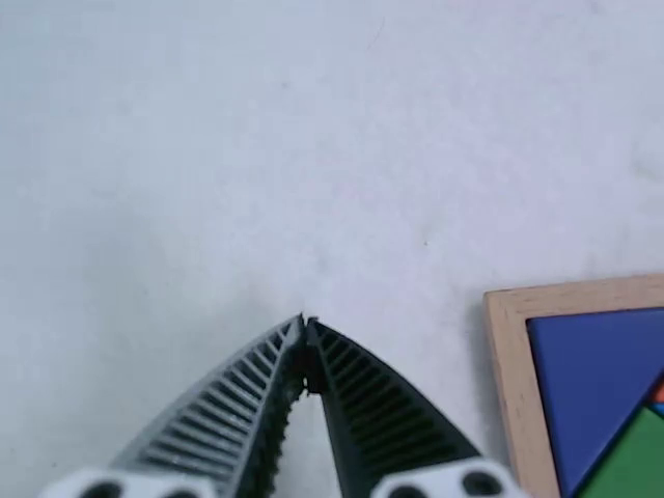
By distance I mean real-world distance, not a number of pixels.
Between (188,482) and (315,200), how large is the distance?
0.377ft

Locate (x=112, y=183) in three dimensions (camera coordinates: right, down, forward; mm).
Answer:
(-91, -28, 196)

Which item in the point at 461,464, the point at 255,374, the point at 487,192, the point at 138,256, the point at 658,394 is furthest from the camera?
the point at 138,256

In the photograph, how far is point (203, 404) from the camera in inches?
3.71

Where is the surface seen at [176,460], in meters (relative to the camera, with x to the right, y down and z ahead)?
(-0.027, 0.037, 0.083)

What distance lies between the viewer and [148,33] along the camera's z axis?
0.22m

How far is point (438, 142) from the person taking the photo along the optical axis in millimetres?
172

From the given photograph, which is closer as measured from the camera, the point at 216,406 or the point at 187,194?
the point at 216,406

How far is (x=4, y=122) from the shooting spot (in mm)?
220

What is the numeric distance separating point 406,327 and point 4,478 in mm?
152

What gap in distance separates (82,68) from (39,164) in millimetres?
50

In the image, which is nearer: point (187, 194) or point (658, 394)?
point (658, 394)

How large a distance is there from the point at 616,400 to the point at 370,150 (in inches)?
4.39

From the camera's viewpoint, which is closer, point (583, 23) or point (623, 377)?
point (623, 377)

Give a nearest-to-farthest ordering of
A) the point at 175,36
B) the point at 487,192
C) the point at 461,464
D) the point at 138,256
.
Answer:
the point at 461,464, the point at 487,192, the point at 138,256, the point at 175,36

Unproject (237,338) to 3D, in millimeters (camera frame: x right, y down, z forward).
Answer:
(-33, 31, 164)

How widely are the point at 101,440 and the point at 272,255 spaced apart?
0.09 metres

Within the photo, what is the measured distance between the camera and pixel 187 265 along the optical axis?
0.18 m

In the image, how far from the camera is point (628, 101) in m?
0.16

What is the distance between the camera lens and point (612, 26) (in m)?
0.17

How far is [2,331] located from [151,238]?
7.0 cm

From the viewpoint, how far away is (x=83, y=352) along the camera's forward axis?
174 millimetres

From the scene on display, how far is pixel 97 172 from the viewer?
0.20m
